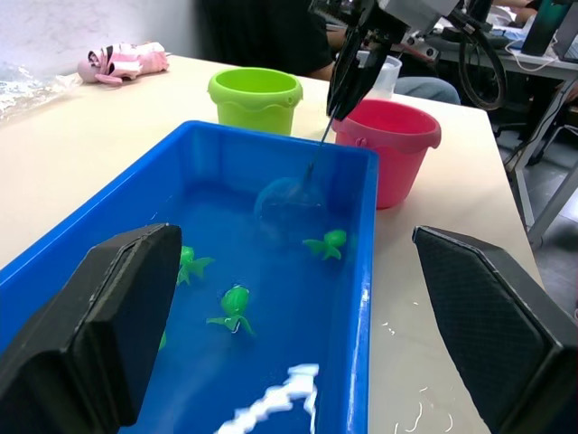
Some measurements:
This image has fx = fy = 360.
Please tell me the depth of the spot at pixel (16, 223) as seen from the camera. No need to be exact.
Its depth is about 330 millimetres.
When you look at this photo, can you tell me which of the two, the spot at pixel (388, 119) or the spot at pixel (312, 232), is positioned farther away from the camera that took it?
The more distant is the spot at pixel (388, 119).
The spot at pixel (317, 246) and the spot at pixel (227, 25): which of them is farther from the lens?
The spot at pixel (227, 25).
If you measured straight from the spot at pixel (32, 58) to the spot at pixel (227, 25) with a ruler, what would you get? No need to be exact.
Estimated: 466 millimetres.
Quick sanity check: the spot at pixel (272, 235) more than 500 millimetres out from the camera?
No.
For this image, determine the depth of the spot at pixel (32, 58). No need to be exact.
Somewhere near 638 millimetres.
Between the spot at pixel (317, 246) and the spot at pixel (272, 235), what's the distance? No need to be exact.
Around 43 millimetres.
